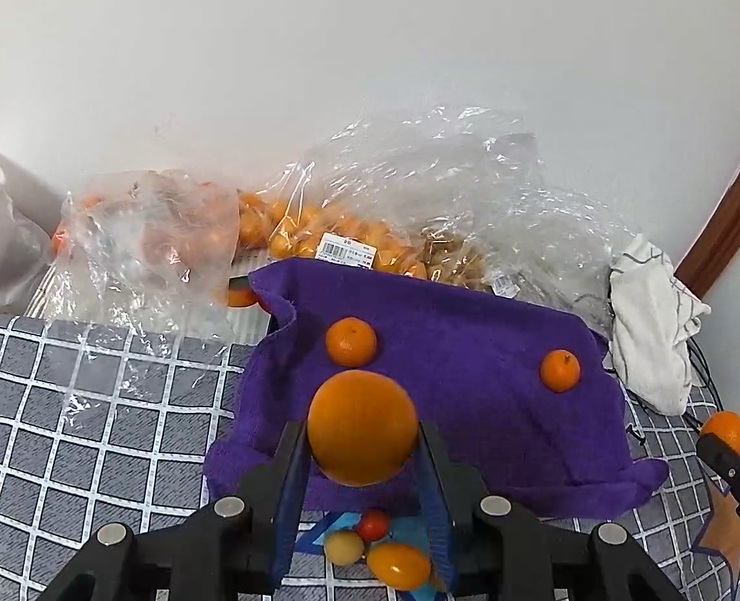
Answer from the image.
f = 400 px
1. How much distance separates the camera from the checked tablecloth at column 62, row 451, in mm?
210 millimeters
2. Can you tell me whether the point at column 580, row 141 or the point at column 353, row 471 is closer to the camera?
The point at column 353, row 471
3. Would the point at column 547, row 38 be farther from the viewpoint than the point at column 372, row 566? Answer yes or no.
Yes
4. Kindly provide the distance between the checked tablecloth at column 62, row 451 and the point at column 372, row 566. Answer in mm.
236 millimeters
5. How much further away from here is the point at column 51, row 169 than the point at column 33, row 457, in mm?
190 millimeters
6. Estimate depth: the point at column 338, row 538. Answer in mm.
216 millimeters
